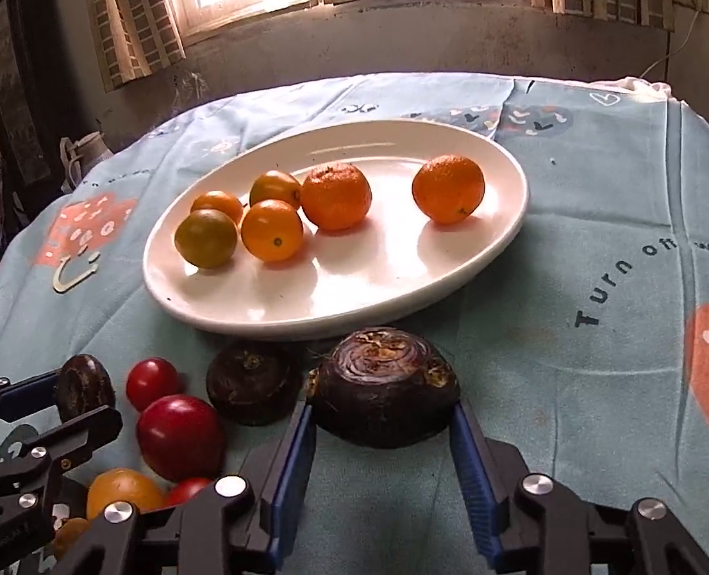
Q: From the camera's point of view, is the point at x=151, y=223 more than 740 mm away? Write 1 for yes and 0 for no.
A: 0
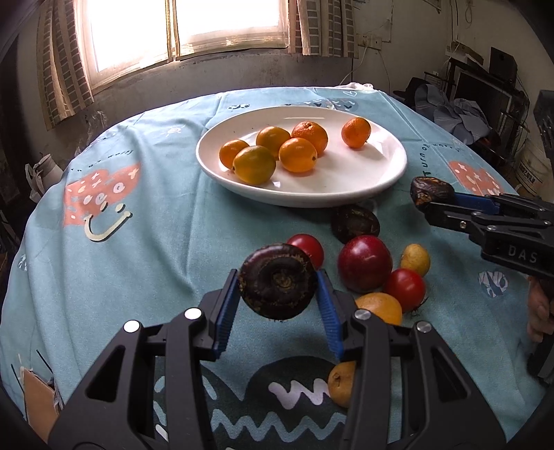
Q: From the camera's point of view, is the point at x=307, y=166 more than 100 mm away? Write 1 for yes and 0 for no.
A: 1
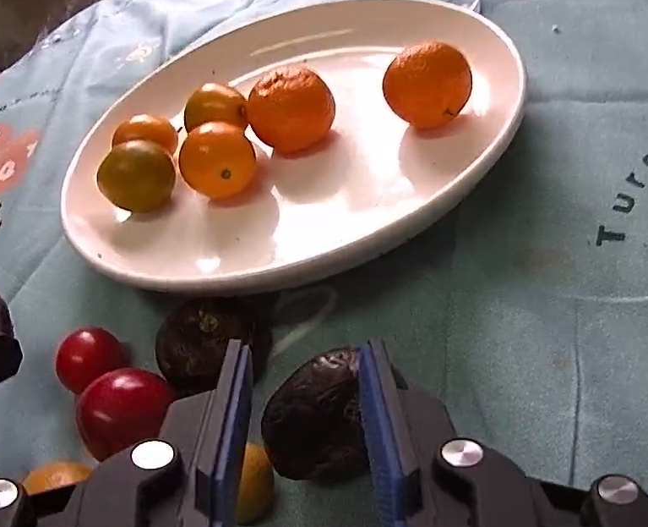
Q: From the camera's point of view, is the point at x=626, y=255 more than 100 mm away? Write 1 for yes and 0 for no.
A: 1
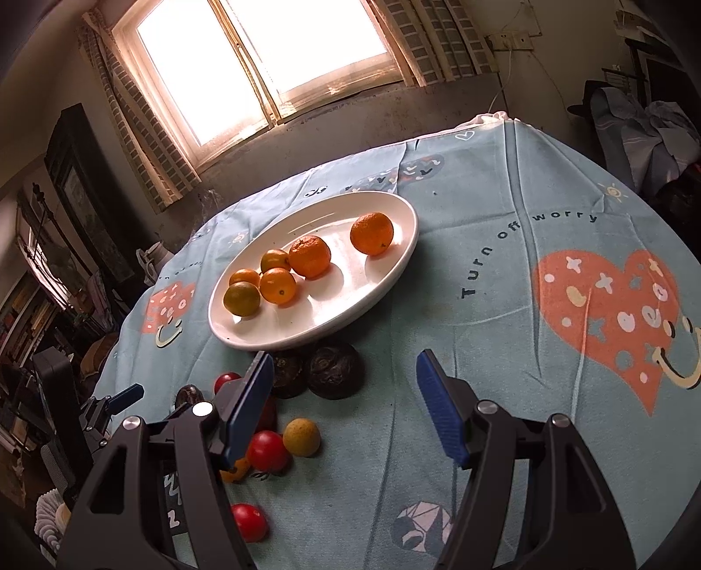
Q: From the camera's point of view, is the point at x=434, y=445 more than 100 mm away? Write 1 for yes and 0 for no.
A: 1
